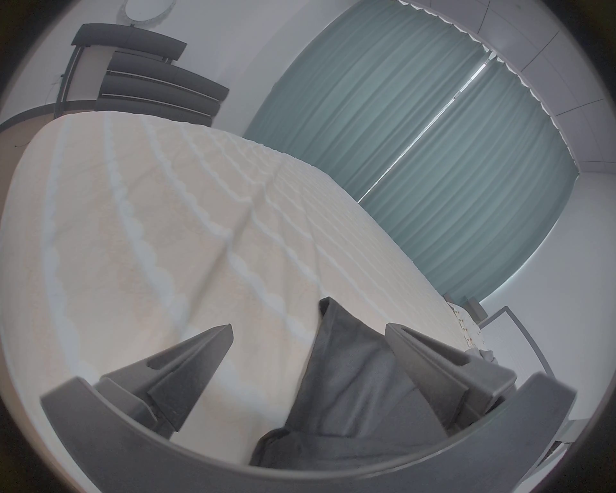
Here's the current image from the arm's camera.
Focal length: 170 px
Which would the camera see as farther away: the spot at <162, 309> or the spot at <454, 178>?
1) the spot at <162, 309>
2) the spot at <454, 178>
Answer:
2
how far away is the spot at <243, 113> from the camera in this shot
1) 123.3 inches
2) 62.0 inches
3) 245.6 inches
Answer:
2
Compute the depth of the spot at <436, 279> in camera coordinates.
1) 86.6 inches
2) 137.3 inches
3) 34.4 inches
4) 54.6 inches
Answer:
4
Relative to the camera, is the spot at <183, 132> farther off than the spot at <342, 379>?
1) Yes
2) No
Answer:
1
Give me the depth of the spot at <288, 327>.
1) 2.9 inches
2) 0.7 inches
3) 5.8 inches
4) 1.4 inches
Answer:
3
